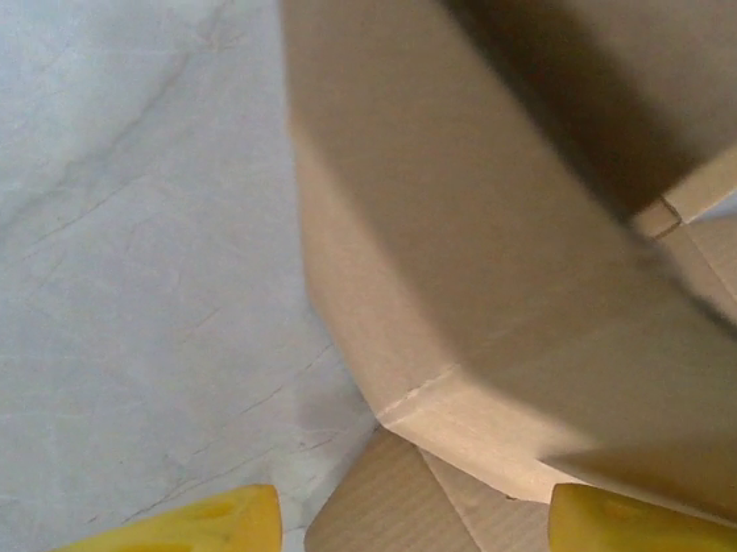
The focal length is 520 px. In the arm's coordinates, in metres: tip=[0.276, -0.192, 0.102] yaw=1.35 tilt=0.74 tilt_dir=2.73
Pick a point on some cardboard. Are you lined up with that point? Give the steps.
Cardboard: pixel (415, 547)
Spot straight below the gripper: (371, 489)
Error right in the picture ~ 0.014 m
Error up in the picture ~ -0.018 m
Picture right, in the arm's axes = (cos(yaw), sin(yaw)) = (cos(1.35), sin(1.35)) = (0.219, 0.976)
Picture up, in the arm's axes = (-sin(yaw), cos(yaw)) = (-0.976, 0.219)
Move = error right * picture right + error up * picture up = 0.014 * (0.219, 0.976) + (-0.018) * (-0.976, 0.219) = (0.021, 0.010) m
Target = tip + move = (0.276, -0.192) + (0.021, 0.010) = (0.297, -0.182) m
Length of the move = sqrt(0.021**2 + 0.010**2) = 0.023 m
Lined up (within 0.02 m)? 0.023 >= 0.02, so no
